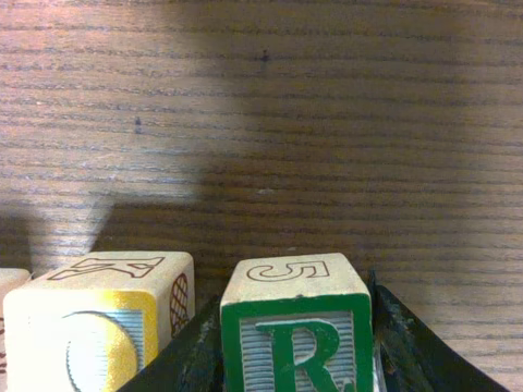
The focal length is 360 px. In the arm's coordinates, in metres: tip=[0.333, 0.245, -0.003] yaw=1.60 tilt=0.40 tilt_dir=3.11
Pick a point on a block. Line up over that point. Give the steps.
Block: pixel (296, 325)
Going straight down, the gripper lands at: (291, 324)
Offset right in the image ~ 0.000 m
Offset up in the image ~ 0.009 m
Image right, in the arm's axes = (cos(yaw), sin(yaw)) = (cos(1.60), sin(1.60)) = (-0.029, 1.000)
Image up, in the arm's axes = (-sin(yaw), cos(yaw)) = (-1.000, -0.029)
Move = offset right * image right + offset up * image up = 0.000 * (-0.029, 1.000) + 0.009 * (-1.000, -0.029) = (-0.009, 0.000) m
Goal = tip + move = (0.333, 0.245) + (-0.009, 0.000) = (0.324, 0.245) m
Length of the move = sqrt((-0.009)**2 + 0.000**2) = 0.009 m
Lined up already (within 0.02 m)? 0.009 < 0.02, so yes
